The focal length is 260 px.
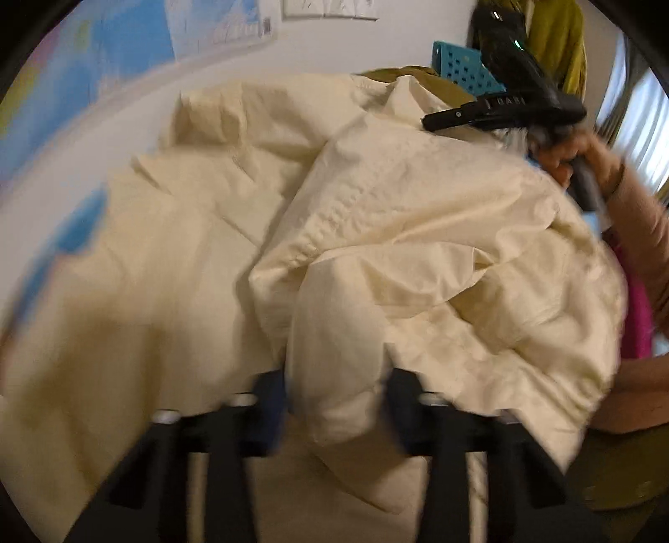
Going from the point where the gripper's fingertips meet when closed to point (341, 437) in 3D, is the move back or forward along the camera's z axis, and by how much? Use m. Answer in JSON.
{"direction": "back", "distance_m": 0.033}

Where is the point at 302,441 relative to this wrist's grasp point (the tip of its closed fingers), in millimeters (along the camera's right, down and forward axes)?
(-19, 60, 4)

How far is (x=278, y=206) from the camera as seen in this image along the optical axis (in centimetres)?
21.8

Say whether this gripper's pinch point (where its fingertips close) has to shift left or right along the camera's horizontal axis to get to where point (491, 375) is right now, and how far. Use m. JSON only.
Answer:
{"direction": "right", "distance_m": 0.110}

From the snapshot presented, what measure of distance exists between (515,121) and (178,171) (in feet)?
1.113

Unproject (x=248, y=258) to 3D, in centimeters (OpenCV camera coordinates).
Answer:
(-6.8, -2.2, 19.5)

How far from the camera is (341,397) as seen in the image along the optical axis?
98 mm

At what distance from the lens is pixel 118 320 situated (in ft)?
0.489

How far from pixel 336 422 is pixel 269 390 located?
0.033 m

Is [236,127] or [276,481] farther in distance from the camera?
[236,127]

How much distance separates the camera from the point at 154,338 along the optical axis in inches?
6.17

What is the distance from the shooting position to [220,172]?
0.234 m

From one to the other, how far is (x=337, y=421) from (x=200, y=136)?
0.303 m

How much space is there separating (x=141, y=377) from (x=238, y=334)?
8.7 cm

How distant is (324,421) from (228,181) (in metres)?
0.234

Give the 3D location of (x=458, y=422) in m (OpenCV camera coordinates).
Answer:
(0.037, 0.041, 0.063)

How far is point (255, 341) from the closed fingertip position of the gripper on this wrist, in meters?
0.066

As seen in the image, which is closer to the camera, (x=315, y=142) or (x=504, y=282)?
(x=504, y=282)

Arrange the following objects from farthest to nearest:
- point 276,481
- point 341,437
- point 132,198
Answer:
1. point 132,198
2. point 276,481
3. point 341,437

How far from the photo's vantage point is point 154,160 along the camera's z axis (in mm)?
223

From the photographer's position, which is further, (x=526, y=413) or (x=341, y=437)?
(x=526, y=413)

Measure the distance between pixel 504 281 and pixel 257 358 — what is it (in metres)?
0.188

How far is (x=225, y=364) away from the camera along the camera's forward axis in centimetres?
15.7

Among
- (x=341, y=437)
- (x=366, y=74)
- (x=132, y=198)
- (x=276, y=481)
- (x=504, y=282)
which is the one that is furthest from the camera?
(x=366, y=74)

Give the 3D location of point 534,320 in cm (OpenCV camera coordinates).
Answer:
(15.0, 2.6, 14.9)

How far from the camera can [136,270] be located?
0.572 feet

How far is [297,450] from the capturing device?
13.2 cm
